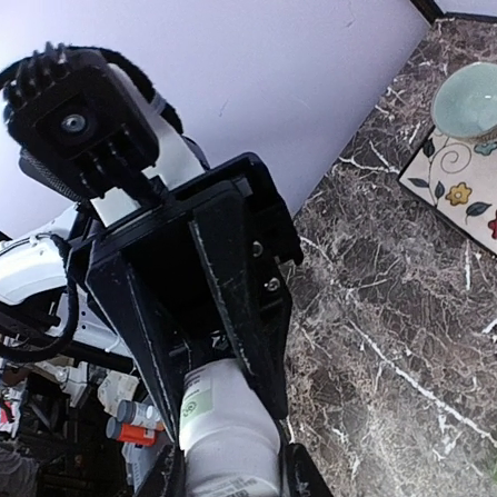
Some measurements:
Fingertips to the white pill bottle at (230, 439): how far?
Answer:
1.0 centimetres.
